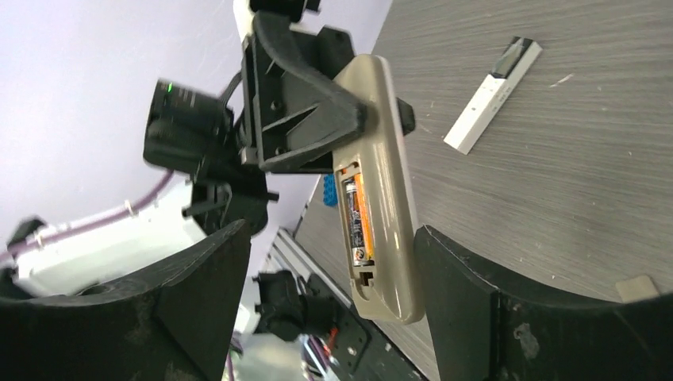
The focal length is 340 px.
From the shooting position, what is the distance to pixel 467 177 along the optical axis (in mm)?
440

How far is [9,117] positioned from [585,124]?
0.817 meters

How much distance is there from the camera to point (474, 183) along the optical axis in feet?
1.412

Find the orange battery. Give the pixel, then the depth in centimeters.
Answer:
[358, 218], 16.9 centimeters

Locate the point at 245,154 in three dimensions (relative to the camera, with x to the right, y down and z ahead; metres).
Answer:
(-0.058, -0.023, 0.215)

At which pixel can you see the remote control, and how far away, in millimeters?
[394,246], 151 millimeters

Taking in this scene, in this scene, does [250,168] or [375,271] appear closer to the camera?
[375,271]

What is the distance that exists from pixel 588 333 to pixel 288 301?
1.547ft

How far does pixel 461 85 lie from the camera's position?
1.625 feet

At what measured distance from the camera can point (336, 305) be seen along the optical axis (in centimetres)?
56.5

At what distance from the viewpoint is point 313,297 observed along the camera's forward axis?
560mm

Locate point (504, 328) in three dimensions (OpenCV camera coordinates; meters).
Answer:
(0.034, 0.028, 0.071)

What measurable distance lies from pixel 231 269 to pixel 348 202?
7.2cm

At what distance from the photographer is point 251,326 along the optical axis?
0.471 meters

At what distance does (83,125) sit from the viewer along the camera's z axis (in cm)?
60.2

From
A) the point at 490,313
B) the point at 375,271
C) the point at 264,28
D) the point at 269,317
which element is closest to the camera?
the point at 490,313

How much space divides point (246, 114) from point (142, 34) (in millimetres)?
521

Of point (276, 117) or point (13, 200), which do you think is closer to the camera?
point (276, 117)

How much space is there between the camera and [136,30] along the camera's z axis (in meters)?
0.597
